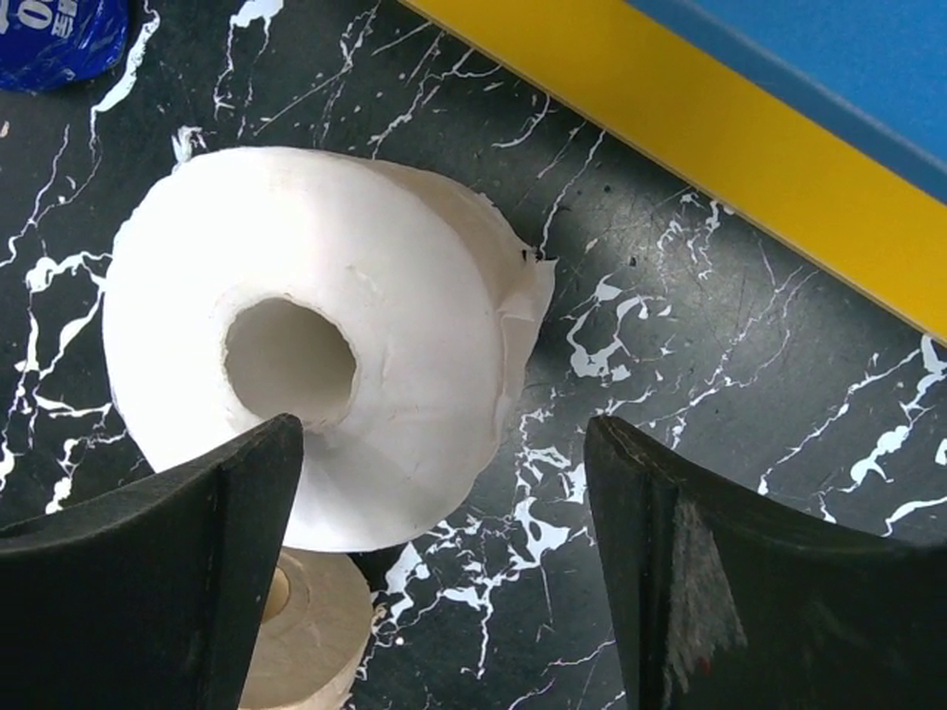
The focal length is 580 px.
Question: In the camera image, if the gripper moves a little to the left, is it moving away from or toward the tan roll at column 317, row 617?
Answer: toward

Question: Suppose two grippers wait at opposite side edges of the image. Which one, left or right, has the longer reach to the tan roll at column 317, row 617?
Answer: right

